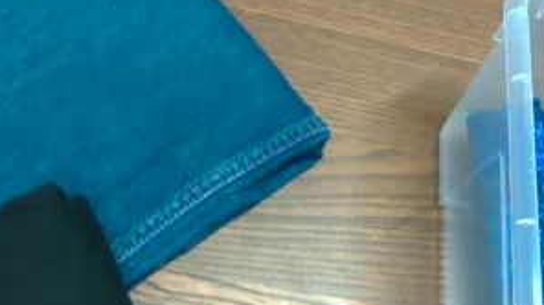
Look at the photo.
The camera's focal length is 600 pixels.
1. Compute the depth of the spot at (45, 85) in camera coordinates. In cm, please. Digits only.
36.1
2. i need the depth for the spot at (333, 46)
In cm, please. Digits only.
47.2
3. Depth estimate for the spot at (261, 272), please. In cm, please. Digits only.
38.5
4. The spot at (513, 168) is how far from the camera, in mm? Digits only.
276
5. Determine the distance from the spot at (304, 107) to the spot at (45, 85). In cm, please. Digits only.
15.7
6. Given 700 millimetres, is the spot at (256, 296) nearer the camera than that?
Yes.
